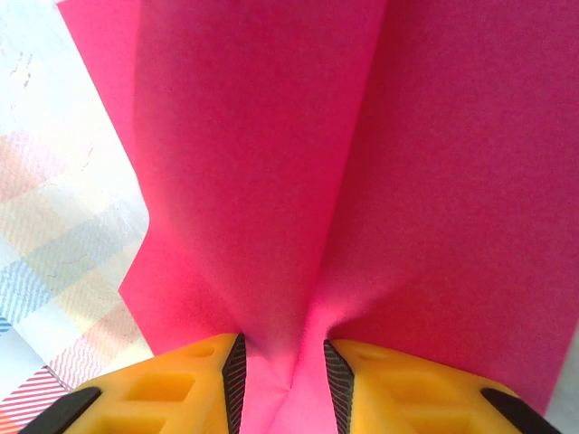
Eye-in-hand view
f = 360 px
the point at [116, 229] z-depth (meters) = 0.125
closer one (the point at [61, 335], the paper located at [272, 136]) = paper located at [272, 136]
the point at [389, 358] distance to camera (meters) = 0.074
depth at the point at [518, 179] (meters) = 0.050
the point at [518, 179] to the paper located at [272, 136] straight line (meters) = 0.039
measured depth of the point at [470, 344] (meters) = 0.067
viewer distance to the point at [240, 101] (meters) = 0.063
